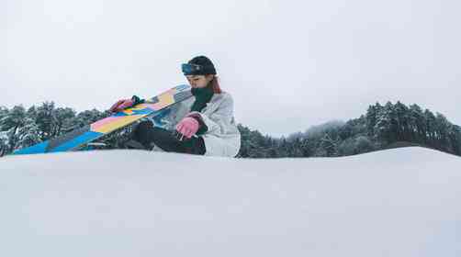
[request] Find the true width of the white ski jacket at x=214, y=122.
[reply] 0.52 m
[request] Depth to the black snow pants at x=167, y=139, please.
[reply] 2.09 m
